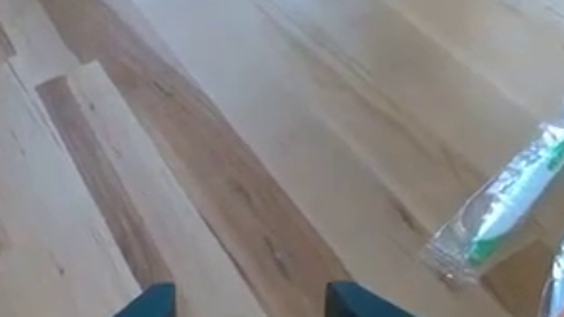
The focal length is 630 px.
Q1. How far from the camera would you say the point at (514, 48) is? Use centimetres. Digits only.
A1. 38.4

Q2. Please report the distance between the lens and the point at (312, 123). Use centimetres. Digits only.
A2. 35.2

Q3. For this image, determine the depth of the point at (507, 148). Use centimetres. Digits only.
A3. 33.4

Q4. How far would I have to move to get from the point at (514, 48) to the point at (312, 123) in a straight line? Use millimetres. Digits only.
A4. 128

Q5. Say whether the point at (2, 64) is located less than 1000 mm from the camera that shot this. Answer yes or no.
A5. yes

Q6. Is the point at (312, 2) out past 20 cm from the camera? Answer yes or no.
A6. yes

